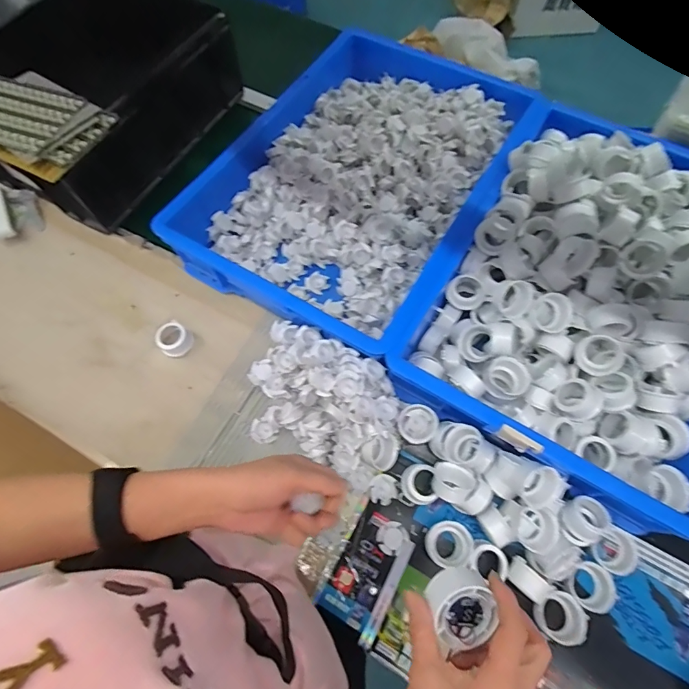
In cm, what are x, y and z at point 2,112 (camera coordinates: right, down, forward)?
(-49.7, -33.6, 57.9)

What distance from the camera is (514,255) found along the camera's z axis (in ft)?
1.836

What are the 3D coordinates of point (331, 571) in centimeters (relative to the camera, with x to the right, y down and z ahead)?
(-1.7, 29.8, 52.4)

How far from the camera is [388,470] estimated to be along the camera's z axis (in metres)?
0.570

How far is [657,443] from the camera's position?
1.604 feet

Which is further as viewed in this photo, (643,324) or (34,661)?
(643,324)

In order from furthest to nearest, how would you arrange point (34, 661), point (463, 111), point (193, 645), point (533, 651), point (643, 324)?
1. point (463, 111)
2. point (643, 324)
3. point (533, 651)
4. point (193, 645)
5. point (34, 661)

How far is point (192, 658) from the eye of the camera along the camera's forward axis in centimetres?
22.2

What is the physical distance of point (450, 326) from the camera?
621 millimetres

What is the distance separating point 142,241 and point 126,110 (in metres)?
0.213

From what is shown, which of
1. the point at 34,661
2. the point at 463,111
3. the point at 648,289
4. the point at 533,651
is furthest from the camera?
the point at 463,111

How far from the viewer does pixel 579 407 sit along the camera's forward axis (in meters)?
0.506

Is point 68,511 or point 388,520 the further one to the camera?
point 388,520

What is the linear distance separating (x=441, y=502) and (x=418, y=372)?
0.644 ft

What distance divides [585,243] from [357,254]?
0.334 m

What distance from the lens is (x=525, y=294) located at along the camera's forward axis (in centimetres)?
56.3

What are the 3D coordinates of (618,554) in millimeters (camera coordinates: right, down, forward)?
(363, 279, 530)

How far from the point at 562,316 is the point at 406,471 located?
0.305 m

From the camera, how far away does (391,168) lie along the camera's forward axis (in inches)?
28.04

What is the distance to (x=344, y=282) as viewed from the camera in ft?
2.198

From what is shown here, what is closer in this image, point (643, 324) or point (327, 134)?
point (643, 324)

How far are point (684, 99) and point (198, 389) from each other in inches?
37.50

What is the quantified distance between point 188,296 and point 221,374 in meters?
0.163
